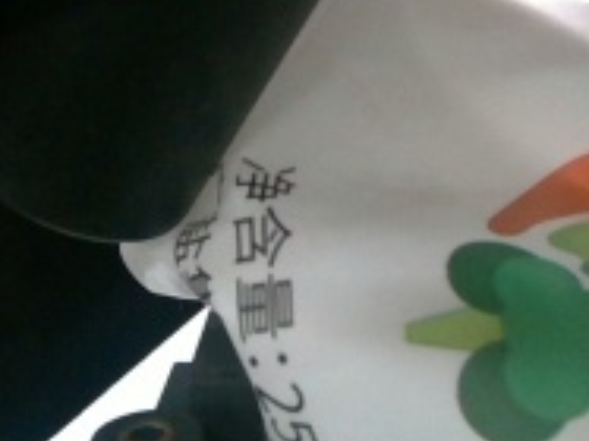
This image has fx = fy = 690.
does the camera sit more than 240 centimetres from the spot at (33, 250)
no
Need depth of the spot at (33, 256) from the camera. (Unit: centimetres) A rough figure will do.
105 centimetres
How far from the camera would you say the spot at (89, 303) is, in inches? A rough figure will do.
42 inches
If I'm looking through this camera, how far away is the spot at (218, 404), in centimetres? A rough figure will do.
8 centimetres
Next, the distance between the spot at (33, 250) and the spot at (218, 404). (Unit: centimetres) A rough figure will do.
104 centimetres
